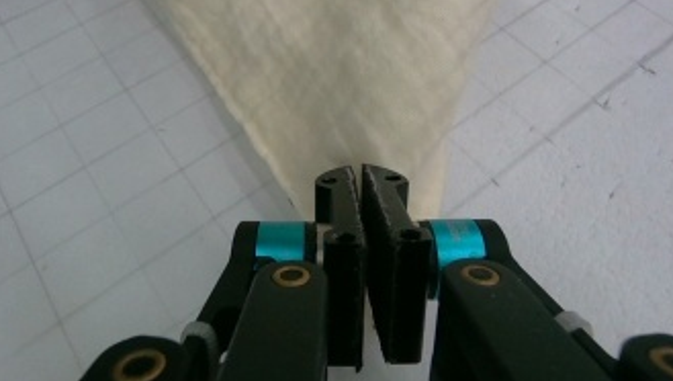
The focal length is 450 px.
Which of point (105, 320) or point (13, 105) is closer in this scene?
point (105, 320)

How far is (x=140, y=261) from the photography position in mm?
119

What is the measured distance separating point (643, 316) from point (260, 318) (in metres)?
0.10

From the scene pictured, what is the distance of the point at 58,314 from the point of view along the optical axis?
0.367 feet

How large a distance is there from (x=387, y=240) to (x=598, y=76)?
11.5 cm

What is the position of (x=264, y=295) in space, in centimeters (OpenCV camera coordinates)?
(-1.0, 1.5, 6.3)

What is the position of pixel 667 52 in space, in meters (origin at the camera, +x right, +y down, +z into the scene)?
(0.111, -0.046, 0.155)

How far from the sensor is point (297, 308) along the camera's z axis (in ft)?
0.20

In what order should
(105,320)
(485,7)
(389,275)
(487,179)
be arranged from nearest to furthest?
(389,275) → (105,320) → (487,179) → (485,7)

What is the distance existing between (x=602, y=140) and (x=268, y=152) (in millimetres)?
100

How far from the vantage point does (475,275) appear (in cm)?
7.0

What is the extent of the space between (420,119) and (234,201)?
0.186 ft

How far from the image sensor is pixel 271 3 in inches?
5.55

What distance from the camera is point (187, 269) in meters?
0.12

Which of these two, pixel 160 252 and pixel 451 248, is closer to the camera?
pixel 451 248

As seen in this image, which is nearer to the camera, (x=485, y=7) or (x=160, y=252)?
(x=160, y=252)

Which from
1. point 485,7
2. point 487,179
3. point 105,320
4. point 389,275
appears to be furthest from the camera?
point 485,7

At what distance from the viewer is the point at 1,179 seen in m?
0.13

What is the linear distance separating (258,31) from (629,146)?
0.12 m

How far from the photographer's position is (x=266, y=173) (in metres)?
0.12

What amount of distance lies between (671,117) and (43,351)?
0.19 meters

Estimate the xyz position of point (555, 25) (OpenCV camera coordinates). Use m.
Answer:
(0.077, -0.058, 0.160)

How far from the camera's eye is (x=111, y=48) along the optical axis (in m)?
0.15
